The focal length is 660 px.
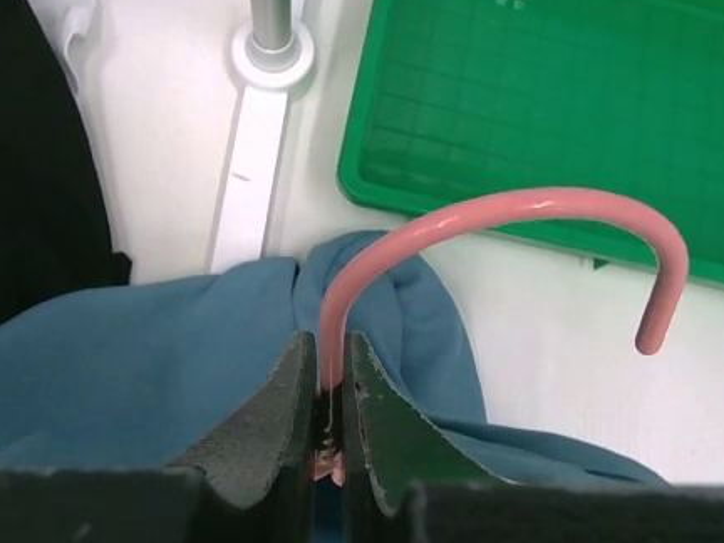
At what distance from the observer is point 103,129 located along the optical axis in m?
0.423

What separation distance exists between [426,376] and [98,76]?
0.291 metres

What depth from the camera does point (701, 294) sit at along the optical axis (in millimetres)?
468

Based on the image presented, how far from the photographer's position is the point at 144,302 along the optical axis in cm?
36.6

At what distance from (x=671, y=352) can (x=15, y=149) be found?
44.5 cm

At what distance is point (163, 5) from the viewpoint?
0.445 m

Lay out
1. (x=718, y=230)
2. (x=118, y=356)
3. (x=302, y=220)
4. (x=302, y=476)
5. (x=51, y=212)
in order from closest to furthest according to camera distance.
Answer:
1. (x=302, y=476)
2. (x=118, y=356)
3. (x=51, y=212)
4. (x=302, y=220)
5. (x=718, y=230)

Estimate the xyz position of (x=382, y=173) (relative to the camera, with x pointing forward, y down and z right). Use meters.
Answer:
(0.446, -0.067, 0.014)

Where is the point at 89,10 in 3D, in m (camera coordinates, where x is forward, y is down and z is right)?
(0.421, -0.172, -0.180)

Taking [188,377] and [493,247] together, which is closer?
[188,377]

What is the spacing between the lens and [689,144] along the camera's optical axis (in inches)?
19.25

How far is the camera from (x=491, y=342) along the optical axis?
1.439ft

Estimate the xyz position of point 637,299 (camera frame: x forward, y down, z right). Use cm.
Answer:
(46.0, 1.9, 19.1)

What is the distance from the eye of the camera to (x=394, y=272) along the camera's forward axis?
0.409m

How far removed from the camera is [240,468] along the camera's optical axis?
0.075m

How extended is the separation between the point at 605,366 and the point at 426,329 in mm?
133

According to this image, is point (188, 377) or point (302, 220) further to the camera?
point (302, 220)

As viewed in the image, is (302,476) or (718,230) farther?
(718,230)

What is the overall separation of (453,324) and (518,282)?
0.065 metres

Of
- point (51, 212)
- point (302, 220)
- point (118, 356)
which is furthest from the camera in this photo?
point (302, 220)

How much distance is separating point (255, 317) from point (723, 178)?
0.362 metres

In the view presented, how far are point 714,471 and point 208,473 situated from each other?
1.527ft

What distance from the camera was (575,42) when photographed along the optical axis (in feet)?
1.608
